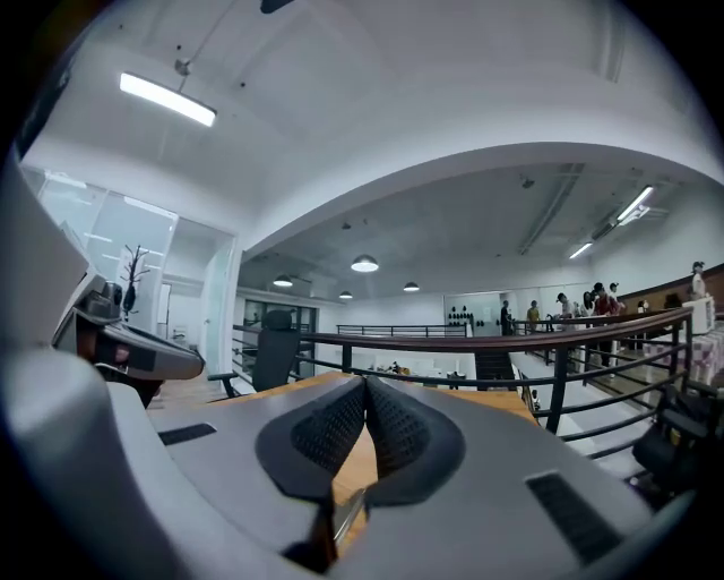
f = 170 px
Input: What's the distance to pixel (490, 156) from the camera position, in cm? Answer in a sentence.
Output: From the viewpoint of this photo, pixel (490, 156) is 92 cm away.
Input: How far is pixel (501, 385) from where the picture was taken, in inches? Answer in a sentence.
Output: Looking through the camera, pixel (501, 385) is about 28 in away.
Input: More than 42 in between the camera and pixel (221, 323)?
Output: yes
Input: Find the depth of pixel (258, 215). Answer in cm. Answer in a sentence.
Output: The depth of pixel (258, 215) is 259 cm.
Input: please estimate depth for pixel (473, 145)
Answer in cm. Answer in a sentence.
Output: The range from the camera to pixel (473, 145) is 91 cm.
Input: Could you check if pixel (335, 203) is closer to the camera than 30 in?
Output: no
